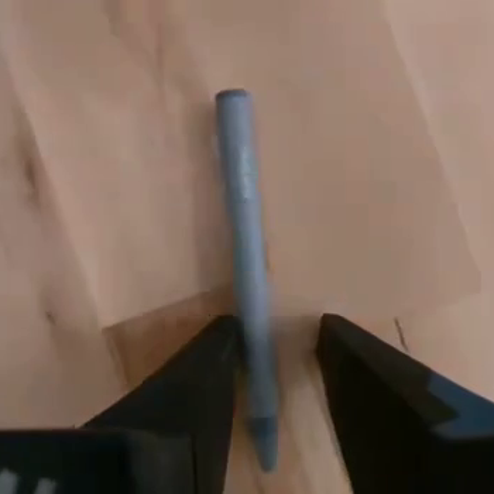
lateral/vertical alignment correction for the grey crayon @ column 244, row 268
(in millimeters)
10 millimetres to the left; 15 millimetres up.
